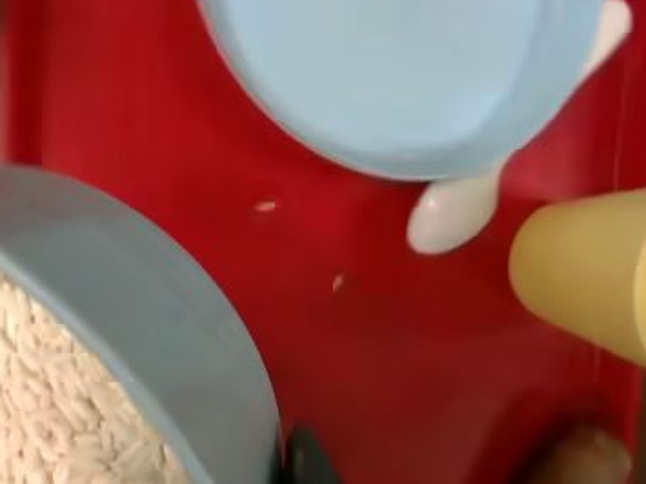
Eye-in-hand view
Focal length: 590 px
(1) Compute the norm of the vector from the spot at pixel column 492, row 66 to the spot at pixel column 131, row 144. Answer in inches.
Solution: 6.5 in
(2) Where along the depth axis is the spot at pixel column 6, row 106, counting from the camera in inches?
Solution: 8.2 in
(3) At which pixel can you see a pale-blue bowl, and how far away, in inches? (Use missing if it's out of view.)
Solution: column 122, row 272, 3.2 in
